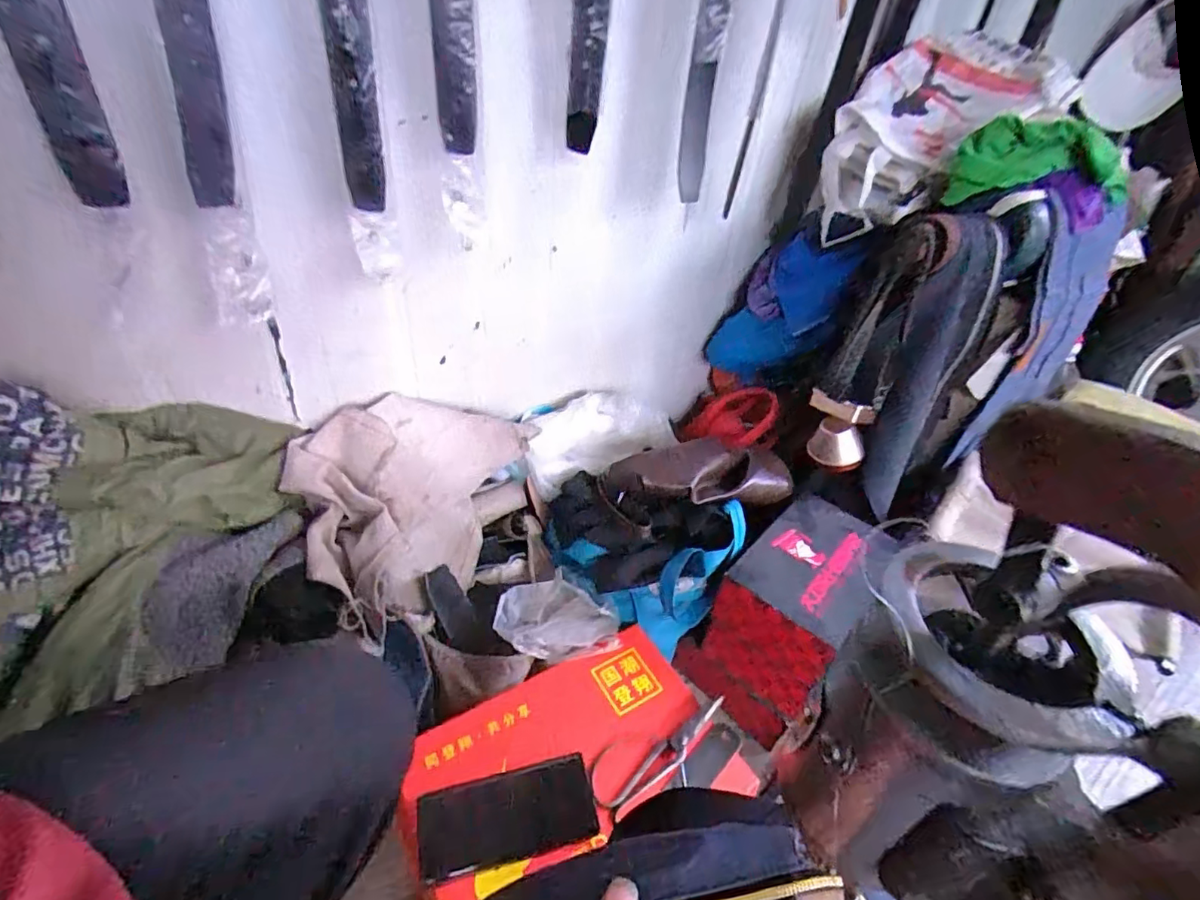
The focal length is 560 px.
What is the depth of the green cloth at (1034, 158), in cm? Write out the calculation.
Edges: (945, 168), (1127, 164)
Real size ≈ 20.4 cm
Size in pixels = sqrt((1127 - 945)^2 + (168 - 164)^2) = 182 px
Depth = focal length * real size / size in pixels = 560 * 20.4 / 182 = 62.8 cm
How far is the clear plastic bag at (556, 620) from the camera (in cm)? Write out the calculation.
Edges: (493, 621), (620, 622)
Real size ≈ 14.6 cm
Size in pixels = sqrt((620 - 493)^2 + (622 - 621)^2) = 127 px
Depth = focal length * real size / size in pixels = 560 * 14.6 / 127 = 64.4 cm
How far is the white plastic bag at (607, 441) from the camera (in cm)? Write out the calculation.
Edges: (527, 481), (667, 416)
Real size ≈ 21.3 cm
Size in pixels = sqrt((667 - 527)^2 + (481 - 416)^2) = 154 px
Depth = focal length * real size / size in pixels = 560 * 21.3 / 154 = 77.5 cm
